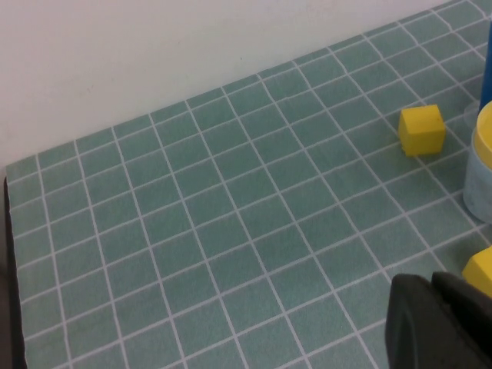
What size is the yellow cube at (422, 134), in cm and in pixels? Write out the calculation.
Actual span ≈ 4.9 cm
Endpoints: (418, 106), (425, 154)
Apparent span = √((425 − 418)² + (154 − 106)²) = 49 px
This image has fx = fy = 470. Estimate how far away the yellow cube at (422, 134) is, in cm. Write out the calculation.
Distance from the camera = focal length × actual span ÷ apparent span = 470 × 4.9 ÷ 49 = 47.0 cm
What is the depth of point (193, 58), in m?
0.566
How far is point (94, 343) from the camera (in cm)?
42.9
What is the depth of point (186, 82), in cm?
58.8
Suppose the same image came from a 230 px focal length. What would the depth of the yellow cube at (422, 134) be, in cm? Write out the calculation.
Distance from the camera = focal length × actual span ÷ apparent span = 230 × 4.9 ÷ 49 = 23.0 cm
